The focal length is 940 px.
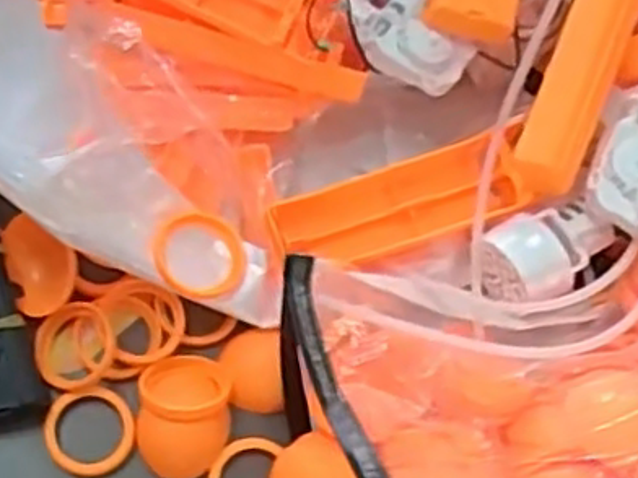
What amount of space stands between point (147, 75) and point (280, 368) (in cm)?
12.8

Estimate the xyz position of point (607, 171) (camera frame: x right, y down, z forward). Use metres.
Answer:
(0.103, -0.024, 0.369)

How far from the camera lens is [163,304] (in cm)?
37.3

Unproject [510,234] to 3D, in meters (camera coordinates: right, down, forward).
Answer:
(0.071, -0.001, 0.379)

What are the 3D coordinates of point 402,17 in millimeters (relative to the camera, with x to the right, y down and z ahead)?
(31, -88, 392)

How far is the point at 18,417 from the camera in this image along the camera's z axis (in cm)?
34.2

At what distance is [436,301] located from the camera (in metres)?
0.38

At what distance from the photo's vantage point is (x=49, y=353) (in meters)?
0.36

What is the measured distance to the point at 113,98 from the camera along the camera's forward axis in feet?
1.21

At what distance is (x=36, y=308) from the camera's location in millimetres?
366

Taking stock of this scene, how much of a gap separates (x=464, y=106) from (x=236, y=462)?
192 mm

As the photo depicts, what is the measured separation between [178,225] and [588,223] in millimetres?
157

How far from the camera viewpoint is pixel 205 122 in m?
0.39

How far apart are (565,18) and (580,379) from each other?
5.24 inches

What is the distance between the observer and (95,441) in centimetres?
35.1

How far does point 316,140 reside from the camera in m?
0.41
